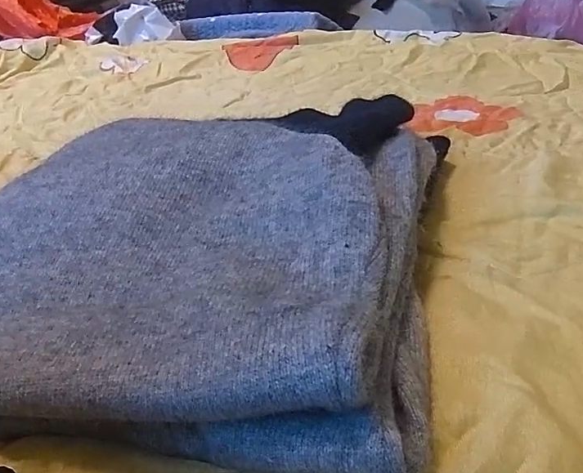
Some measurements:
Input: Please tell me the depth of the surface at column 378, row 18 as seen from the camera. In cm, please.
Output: approx. 187.6 cm
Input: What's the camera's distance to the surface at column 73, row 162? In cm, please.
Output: approx. 27.7 cm
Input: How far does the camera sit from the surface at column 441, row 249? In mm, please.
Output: approx. 252 mm
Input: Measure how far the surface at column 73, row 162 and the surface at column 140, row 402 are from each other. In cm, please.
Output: approx. 16.0 cm
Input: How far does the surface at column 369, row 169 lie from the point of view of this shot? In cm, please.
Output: approx. 25.4 cm
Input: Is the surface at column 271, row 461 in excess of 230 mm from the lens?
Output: no
